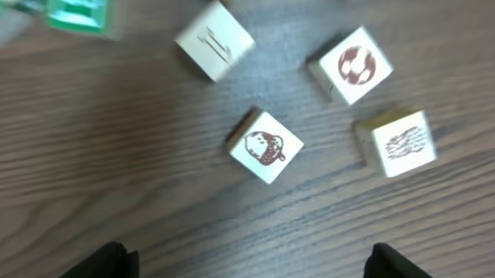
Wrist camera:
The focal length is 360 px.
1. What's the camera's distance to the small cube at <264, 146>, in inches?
7.8 in
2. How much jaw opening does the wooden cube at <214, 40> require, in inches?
1.2 in
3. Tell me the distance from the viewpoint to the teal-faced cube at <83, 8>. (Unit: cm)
18.1 cm
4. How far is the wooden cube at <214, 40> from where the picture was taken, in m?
0.188 m
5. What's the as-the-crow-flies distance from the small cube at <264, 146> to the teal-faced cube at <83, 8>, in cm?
11.7 cm
